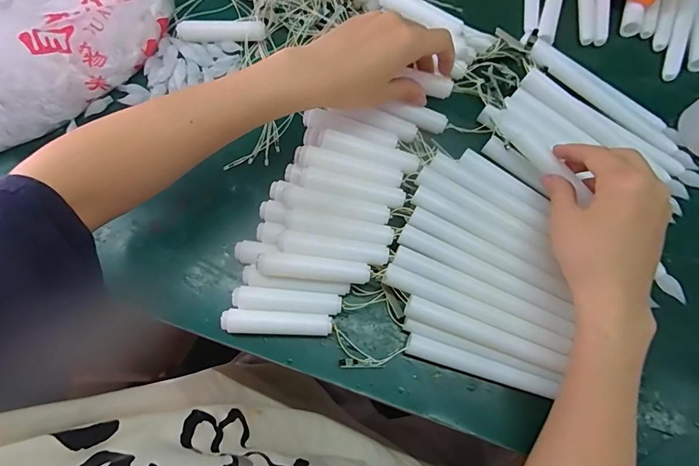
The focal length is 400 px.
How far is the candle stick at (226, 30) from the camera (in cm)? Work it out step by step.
Endpoints: (175, 31), (265, 31)
Physical size ≈ 9.5 cm
Apparent size = 265 − 175 = 90 px
Depth = focal length × physical size ÷ apparent size = 400 × 9.5 ÷ 90 = 42.2 cm
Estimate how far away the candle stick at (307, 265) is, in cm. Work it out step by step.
Endpoints: (256, 262), (370, 273)
Physical size ≈ 9.4 cm
Apparent size = √((370 − 256)² + (273 − 262)²) = 115 px
Depth = focal length × physical size ÷ apparent size = 400 × 9.4 ÷ 115 = 32.7 cm
